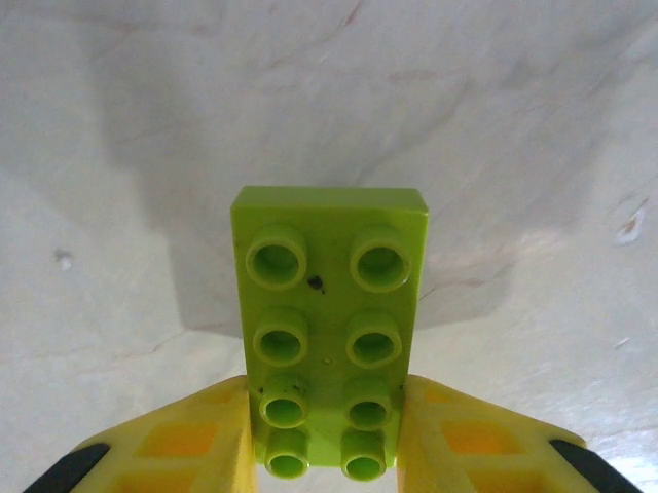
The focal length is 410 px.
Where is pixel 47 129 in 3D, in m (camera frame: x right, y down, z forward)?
(-0.058, -0.025, 0.084)

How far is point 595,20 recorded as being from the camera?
0.078 m

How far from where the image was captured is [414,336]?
0.107m

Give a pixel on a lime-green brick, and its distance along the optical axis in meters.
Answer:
(329, 299), 0.075 meters

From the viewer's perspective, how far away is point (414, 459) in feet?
0.218

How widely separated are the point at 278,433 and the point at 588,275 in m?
0.085

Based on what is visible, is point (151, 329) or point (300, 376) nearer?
point (300, 376)

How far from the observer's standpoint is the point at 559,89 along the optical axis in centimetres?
8.3

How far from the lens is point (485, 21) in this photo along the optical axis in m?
0.078

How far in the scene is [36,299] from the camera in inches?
3.96

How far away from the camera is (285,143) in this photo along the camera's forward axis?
3.41 inches

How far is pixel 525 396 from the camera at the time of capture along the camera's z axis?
0.117 metres

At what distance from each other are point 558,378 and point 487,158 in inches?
2.75

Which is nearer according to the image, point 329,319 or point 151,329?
point 329,319

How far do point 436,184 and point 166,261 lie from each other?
66 millimetres

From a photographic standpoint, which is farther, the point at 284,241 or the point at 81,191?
the point at 81,191

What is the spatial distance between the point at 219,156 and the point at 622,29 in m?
0.085

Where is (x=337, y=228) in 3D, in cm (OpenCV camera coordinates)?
(0.3, -0.3, 7.0)
